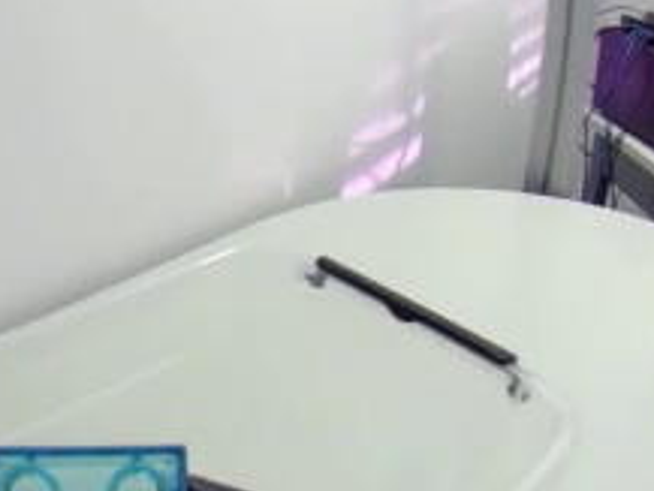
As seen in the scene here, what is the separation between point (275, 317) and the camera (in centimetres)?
33.9

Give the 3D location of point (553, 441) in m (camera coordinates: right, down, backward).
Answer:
(0.086, 0.066, -0.233)

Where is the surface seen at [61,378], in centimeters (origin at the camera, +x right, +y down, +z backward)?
(-10.9, 5.5, -26.4)

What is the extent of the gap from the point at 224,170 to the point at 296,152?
12.9cm

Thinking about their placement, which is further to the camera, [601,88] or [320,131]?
[601,88]

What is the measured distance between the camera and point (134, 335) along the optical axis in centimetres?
28.9

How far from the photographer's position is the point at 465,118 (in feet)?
4.06

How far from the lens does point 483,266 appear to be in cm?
74.3

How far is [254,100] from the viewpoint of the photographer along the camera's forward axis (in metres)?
0.74

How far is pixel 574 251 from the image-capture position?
809 mm

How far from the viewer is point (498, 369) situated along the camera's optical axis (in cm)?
26.5

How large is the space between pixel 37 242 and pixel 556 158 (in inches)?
28.72

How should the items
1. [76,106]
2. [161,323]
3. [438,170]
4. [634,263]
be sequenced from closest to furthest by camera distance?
[161,323]
[76,106]
[634,263]
[438,170]

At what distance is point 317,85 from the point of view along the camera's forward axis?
2.738 ft

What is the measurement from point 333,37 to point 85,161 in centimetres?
38.7

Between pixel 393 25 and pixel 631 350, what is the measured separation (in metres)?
0.55

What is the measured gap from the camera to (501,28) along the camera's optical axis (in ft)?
4.22

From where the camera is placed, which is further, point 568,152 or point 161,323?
point 568,152

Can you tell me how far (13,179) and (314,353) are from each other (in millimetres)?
329

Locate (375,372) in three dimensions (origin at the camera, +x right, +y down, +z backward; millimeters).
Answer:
(24, 57, -312)

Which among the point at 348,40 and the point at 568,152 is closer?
the point at 348,40

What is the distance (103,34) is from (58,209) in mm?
161

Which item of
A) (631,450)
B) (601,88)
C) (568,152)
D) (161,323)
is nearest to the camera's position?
(161,323)
